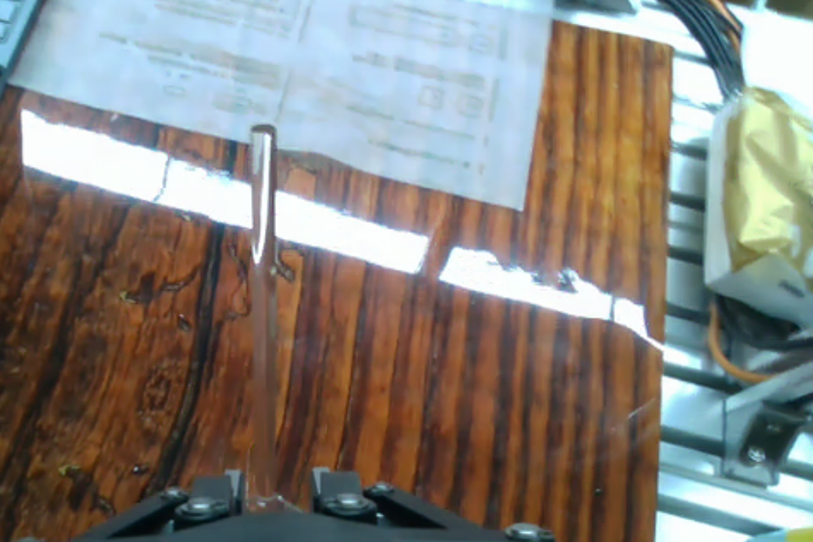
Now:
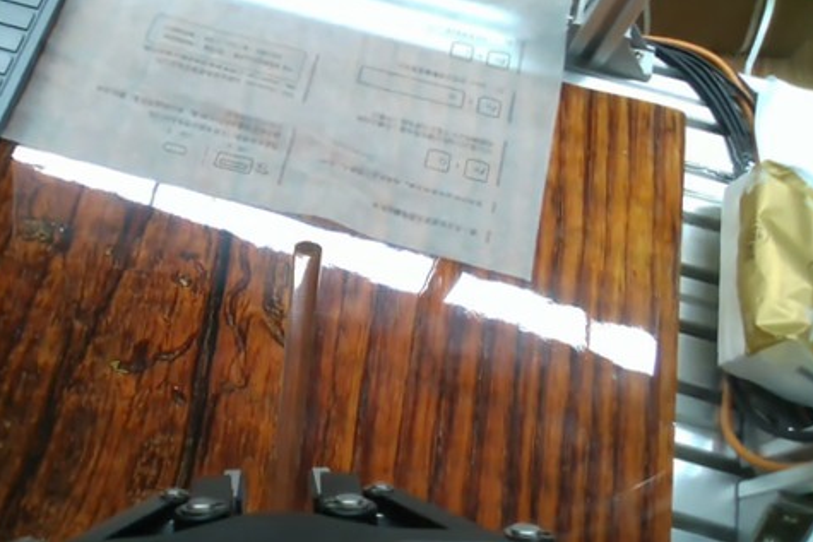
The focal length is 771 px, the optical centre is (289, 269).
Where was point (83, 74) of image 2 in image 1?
[85, 21]
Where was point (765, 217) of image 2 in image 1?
[749, 140]
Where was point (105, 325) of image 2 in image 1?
[112, 259]
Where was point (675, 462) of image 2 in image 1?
[664, 382]
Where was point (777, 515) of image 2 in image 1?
[761, 425]
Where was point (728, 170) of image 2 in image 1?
[717, 101]
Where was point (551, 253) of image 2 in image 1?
[543, 184]
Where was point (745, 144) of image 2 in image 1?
[733, 75]
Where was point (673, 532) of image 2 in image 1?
[662, 447]
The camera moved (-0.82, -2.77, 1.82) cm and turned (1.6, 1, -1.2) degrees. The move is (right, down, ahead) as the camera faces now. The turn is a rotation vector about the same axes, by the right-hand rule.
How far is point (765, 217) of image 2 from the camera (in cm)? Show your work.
In image 1: (749, 140)
Lens distortion: small
With the camera's turn undone = (749, 140) rotated by (-1.6, -1, 1.2) degrees = (731, 173)
Disparity in y = 173 - 217 = -44 px
Pixels from centre = 173 - 269 = -96 px
Depth = (focal length · move down - pixels from centre · move ahead) / disparity = (771 · (-2.77) - (-96) · 1.82) / (-44) = (-2135.67 - (-174.72)) / (-44) = -1960.95 / (-44) = 44.6 cm
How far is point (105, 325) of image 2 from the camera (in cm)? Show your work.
In image 1: (112, 259)
Lens distortion: small
With the camera's turn undone = (112, 259) rotated by (-1.6, -1, 1.2) degrees = (98, 277)
Disparity in y = 277 - 325 = -48 px
Pixels from centre = 277 - 269 = 8 px
Depth = (focal length · move down - pixels from centre · move ahead) / disparity = (771 · (-2.77) - 8 · 1.82) / (-48) = (-2135.67 - 14.56) / (-48) = -2150.23 / (-48) = 44.8 cm
